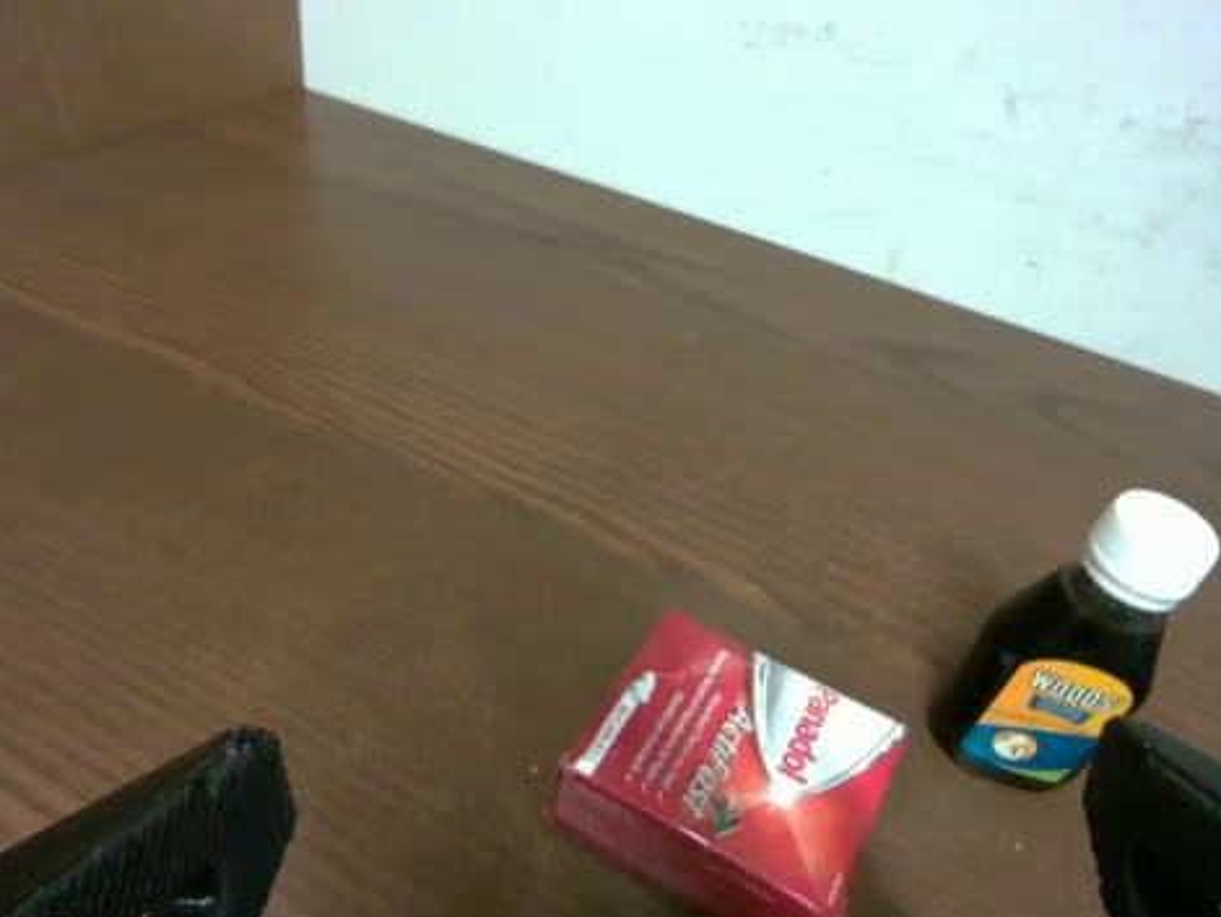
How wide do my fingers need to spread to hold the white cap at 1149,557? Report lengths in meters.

0.030 m.

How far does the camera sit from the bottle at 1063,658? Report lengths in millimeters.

254 mm.

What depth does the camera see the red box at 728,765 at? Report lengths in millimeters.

241 mm.

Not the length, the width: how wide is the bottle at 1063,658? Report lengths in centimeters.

4.7 cm.

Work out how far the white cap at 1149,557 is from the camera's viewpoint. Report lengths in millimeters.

231 mm.

